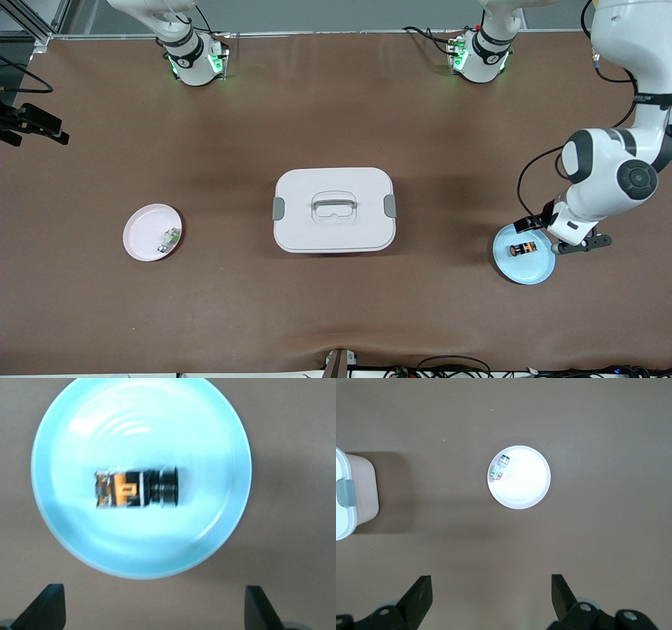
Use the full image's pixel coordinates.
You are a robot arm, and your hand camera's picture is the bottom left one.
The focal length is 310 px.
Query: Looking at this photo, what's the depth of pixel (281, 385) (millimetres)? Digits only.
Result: 258
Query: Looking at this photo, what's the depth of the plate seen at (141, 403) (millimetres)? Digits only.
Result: 257
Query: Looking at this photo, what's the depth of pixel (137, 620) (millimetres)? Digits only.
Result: 303
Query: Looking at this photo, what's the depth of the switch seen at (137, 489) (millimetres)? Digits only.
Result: 242
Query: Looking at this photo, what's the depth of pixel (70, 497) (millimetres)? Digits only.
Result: 273
